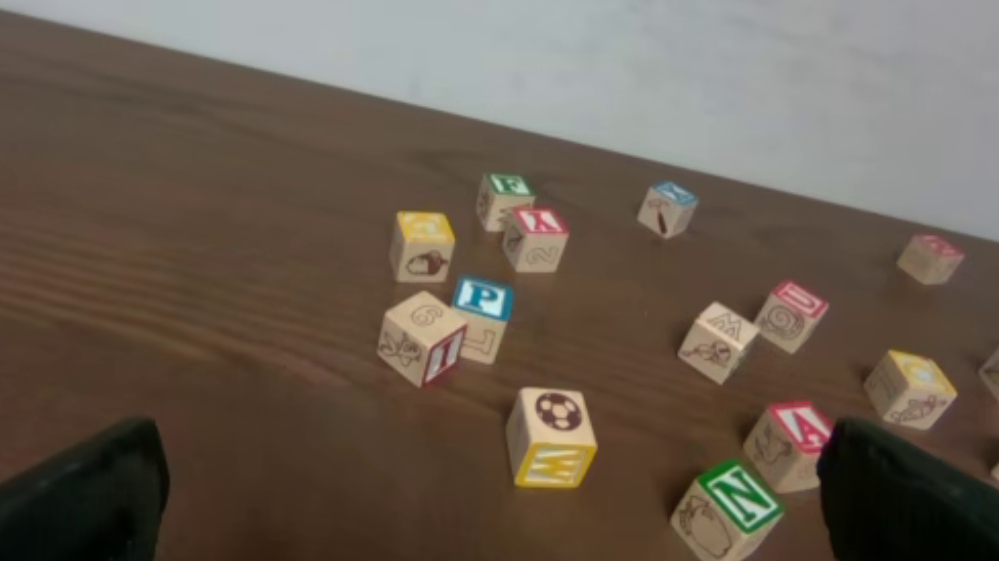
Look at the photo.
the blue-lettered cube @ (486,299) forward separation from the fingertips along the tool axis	0.22 meters
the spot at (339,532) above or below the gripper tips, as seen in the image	below
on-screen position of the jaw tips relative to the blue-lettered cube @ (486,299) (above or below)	below
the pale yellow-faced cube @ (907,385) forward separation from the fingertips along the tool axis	0.22 meters
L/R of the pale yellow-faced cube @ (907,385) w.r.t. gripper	right
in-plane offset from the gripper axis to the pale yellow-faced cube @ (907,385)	0.24 meters right and 0.17 meters down
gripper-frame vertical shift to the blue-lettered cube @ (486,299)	0.12 meters down
